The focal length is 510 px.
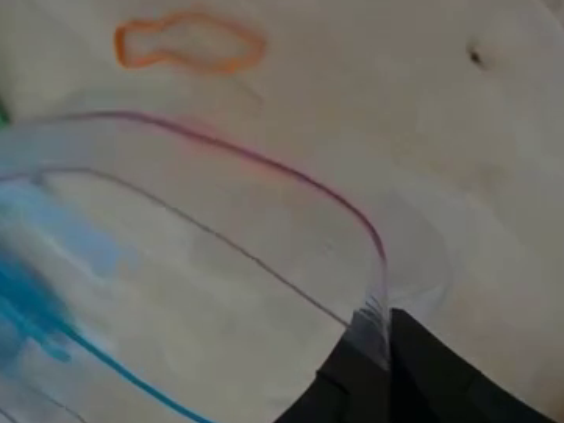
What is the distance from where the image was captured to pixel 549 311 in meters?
0.29

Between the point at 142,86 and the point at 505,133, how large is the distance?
0.20 metres

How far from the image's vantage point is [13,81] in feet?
1.00

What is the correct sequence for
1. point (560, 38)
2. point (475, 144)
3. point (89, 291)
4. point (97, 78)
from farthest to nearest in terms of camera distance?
point (89, 291)
point (97, 78)
point (475, 144)
point (560, 38)

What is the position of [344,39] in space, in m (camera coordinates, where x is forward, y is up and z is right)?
(0.257, 0.086, 0.032)

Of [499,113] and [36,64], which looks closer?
[499,113]

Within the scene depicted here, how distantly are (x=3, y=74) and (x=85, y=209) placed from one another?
0.09 m

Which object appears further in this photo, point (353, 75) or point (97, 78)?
point (97, 78)

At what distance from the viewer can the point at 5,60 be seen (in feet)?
0.98

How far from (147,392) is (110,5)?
0.27 m

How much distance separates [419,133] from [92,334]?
268 mm

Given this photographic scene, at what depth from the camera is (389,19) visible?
0.25 metres

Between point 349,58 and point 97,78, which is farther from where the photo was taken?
point 97,78

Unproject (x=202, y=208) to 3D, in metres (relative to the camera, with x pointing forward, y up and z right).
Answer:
(0.314, 0.001, -0.046)

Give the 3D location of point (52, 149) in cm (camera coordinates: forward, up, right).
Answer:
(31.7, 3.6, -13.3)

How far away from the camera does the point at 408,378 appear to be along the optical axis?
0.248ft

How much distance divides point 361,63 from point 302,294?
0.482 ft

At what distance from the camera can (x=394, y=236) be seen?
29.5 cm

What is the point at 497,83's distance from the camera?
0.25 m

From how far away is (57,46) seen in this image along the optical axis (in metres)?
0.29

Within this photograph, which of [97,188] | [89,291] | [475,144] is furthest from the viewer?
[89,291]

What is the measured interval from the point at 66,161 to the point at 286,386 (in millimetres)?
207

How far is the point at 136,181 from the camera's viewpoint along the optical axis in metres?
0.32
